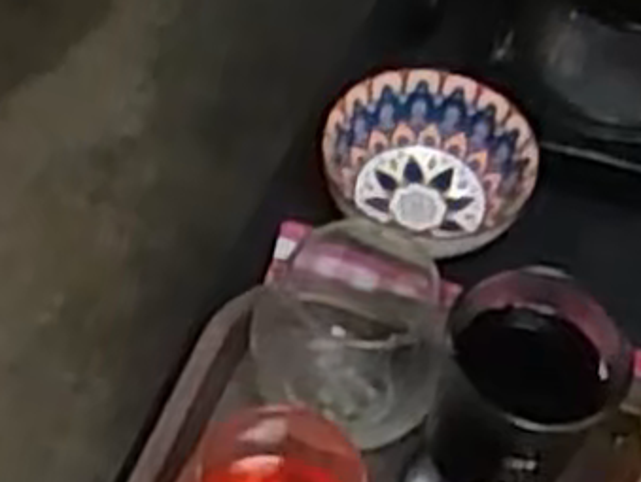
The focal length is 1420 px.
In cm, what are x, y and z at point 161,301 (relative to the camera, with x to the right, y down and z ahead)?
(-16.6, 6.3, 147.6)

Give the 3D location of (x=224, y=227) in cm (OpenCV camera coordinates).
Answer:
(-10.4, -1.4, 152.7)

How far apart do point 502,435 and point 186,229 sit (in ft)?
3.265

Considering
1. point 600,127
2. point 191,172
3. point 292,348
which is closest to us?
point 292,348

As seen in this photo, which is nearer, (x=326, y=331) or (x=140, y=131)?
(x=326, y=331)

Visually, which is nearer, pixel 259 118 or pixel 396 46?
pixel 396 46

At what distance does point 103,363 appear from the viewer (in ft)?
4.716

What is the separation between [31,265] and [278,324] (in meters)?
0.849

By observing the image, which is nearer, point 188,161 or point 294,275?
point 294,275

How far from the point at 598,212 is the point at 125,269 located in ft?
2.685

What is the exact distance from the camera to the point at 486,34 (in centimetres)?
76.8

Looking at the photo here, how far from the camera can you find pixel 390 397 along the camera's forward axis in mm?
690

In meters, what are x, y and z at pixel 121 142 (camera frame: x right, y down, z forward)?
(-0.231, -0.114, 1.632)

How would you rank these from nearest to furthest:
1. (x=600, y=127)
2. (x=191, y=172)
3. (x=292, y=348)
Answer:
(x=292, y=348), (x=600, y=127), (x=191, y=172)

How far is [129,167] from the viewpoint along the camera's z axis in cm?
160.5

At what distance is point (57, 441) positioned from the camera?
4.552ft

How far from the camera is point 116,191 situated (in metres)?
1.591

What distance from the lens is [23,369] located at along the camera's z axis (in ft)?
4.693

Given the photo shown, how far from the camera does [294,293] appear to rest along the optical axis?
2.360 ft

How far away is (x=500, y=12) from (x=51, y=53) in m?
1.021

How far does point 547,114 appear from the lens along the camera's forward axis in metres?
0.769

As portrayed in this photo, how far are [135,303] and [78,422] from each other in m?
0.144

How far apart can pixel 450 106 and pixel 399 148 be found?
0.036 m
